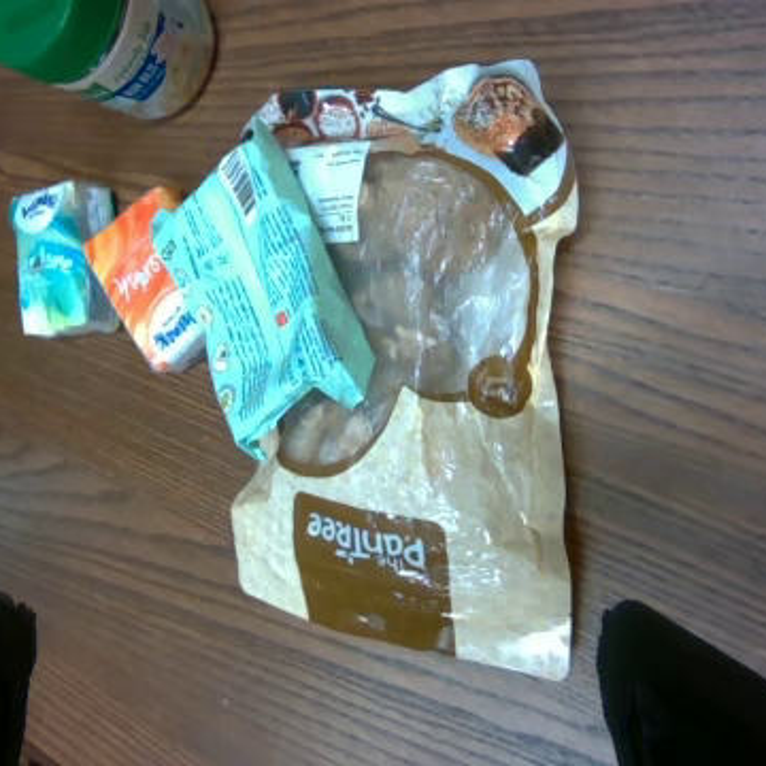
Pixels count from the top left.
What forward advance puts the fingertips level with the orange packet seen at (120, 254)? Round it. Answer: Roughly 25 centimeters.
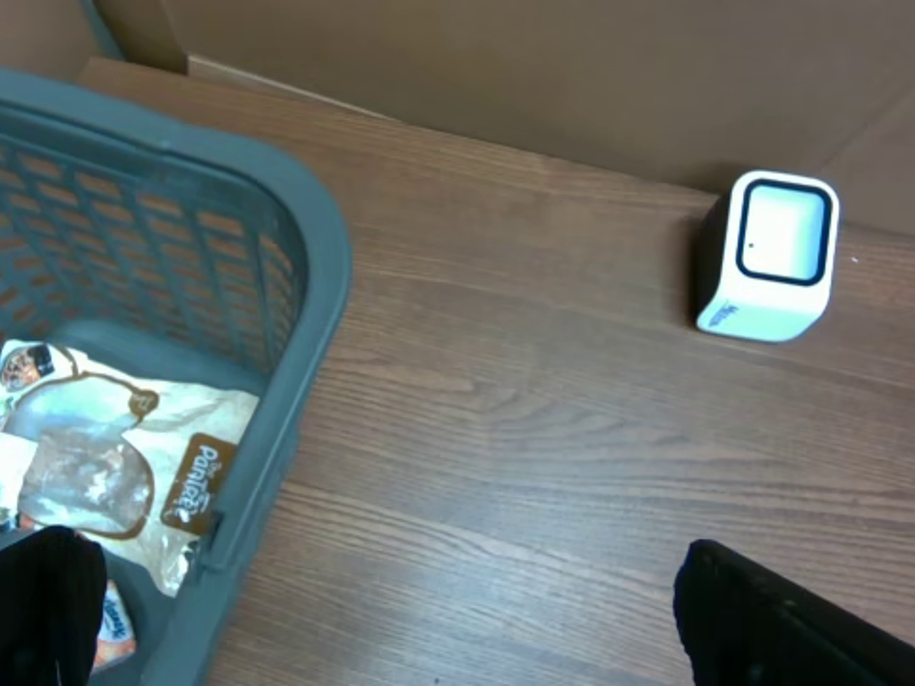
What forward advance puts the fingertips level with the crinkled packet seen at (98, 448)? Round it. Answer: Roughly 30 centimeters.
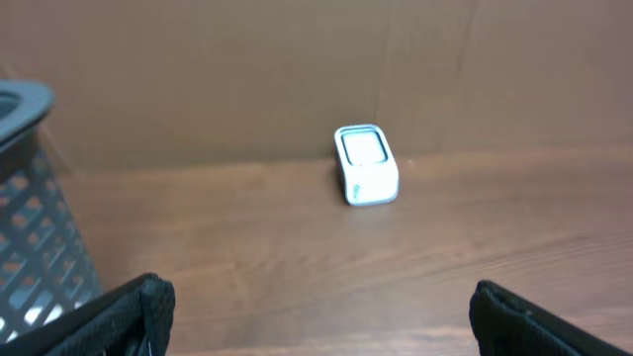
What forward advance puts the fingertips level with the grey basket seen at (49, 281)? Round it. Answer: Roughly 13 centimeters.
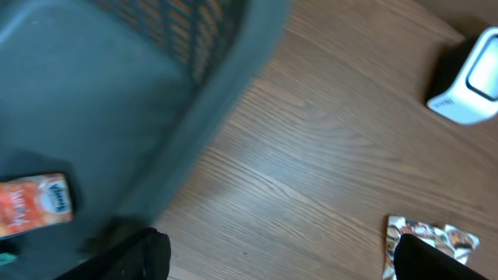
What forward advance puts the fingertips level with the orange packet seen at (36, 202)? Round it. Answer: Roughly 16 centimeters.
